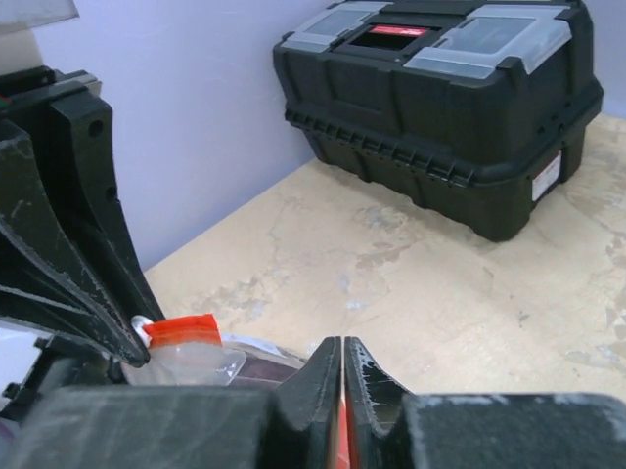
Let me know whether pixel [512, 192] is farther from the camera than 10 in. Yes
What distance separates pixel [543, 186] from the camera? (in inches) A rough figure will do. 19
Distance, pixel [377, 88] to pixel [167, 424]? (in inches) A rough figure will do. 19
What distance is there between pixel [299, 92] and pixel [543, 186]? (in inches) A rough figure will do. 14
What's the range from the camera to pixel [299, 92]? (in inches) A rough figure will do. 25
